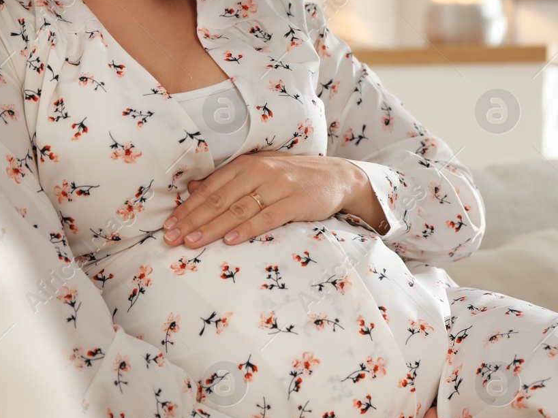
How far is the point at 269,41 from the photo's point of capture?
3.52 feet

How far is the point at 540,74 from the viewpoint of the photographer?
2207 mm

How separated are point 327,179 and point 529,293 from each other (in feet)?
1.73

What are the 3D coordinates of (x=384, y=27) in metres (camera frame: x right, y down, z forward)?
(0.38, -0.65, 3.27)

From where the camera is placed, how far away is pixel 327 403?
2.68 feet

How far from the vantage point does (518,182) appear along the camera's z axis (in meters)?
1.64

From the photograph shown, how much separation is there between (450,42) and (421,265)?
1630 mm

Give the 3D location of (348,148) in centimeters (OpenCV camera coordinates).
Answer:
(9, -8, 118)

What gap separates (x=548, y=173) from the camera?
5.49 feet

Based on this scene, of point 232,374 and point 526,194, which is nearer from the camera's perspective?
point 232,374

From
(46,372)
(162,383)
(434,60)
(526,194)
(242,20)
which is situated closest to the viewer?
(46,372)

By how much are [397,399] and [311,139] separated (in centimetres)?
33

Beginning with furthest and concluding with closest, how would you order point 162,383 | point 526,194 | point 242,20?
point 526,194, point 242,20, point 162,383

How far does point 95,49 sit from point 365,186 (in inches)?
12.6

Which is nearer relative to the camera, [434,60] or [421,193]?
[421,193]

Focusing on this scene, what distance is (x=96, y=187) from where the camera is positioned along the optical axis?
2.90ft

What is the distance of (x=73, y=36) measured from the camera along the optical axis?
0.94 metres

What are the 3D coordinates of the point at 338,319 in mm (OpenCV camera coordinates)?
(55, 103, 845)

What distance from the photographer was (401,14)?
11.2ft

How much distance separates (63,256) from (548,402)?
0.45m

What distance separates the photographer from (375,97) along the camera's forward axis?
1.18 m

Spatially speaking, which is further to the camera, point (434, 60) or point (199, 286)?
point (434, 60)

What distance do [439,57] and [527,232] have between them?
843mm
